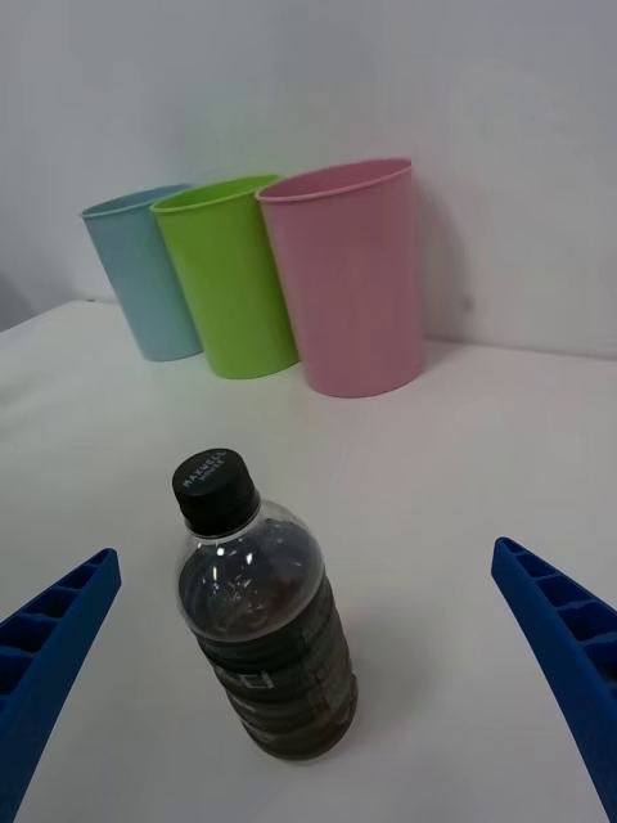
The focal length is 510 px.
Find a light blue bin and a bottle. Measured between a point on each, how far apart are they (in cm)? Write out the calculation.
Light blue bin: at (127, 241), depth ≈ 66.2 cm
Bottle: at (262, 601), depth ≈ 20.7 cm
Gap across the image ≈ 37.3 cm
Depth gap = 66.2 - 20.7 = 45.5 cm
Distance = √(gap across the image² + depth gap²) = √(37.3² + 45.5²) = 58.8 cm
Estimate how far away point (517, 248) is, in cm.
53.7
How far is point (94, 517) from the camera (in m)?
0.482
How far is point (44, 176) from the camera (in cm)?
97.3
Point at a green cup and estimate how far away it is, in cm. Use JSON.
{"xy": [219, 250], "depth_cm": 56.9}
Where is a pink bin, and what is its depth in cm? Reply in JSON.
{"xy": [347, 261], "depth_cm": 48.4}
